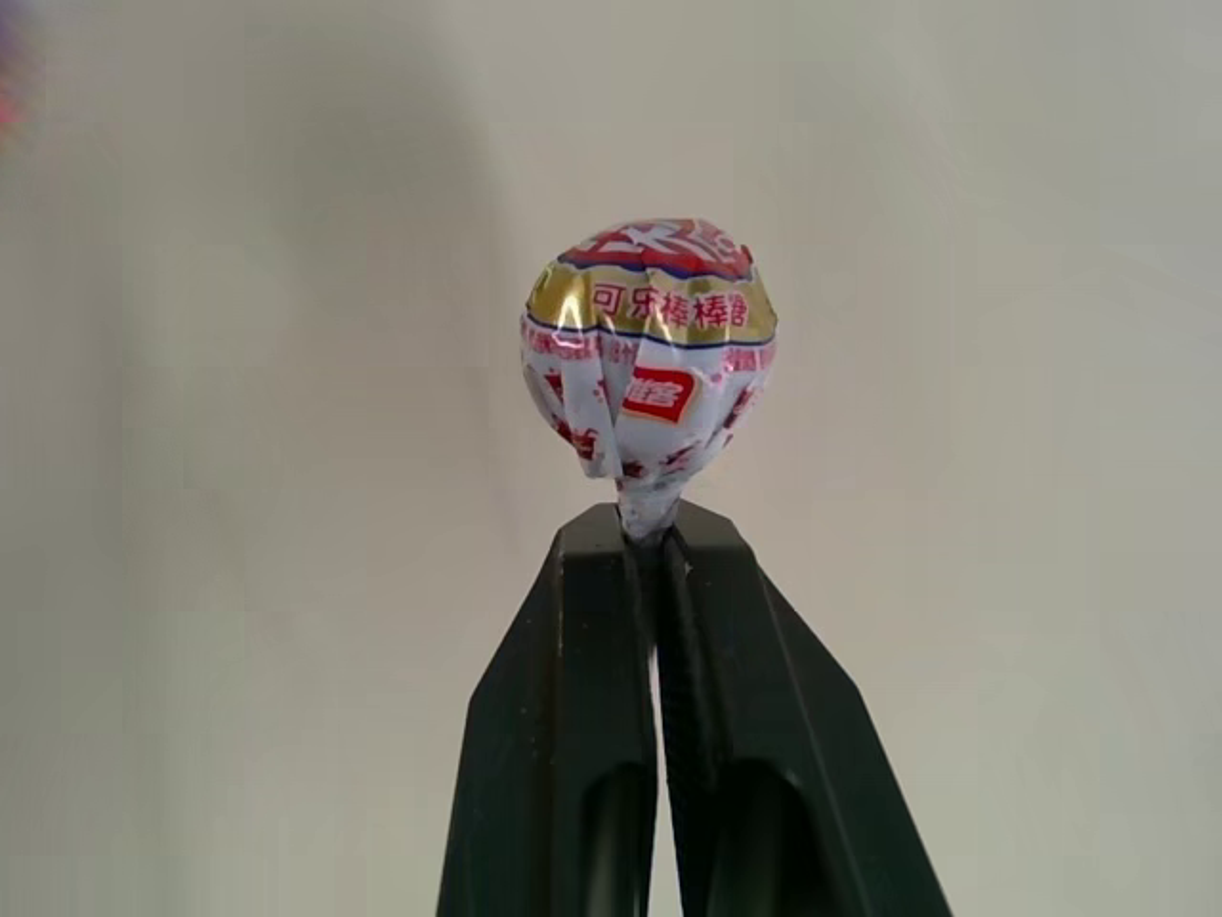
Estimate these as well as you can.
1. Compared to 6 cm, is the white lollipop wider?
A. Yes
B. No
B. No
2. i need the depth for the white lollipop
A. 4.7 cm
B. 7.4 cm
B. 7.4 cm
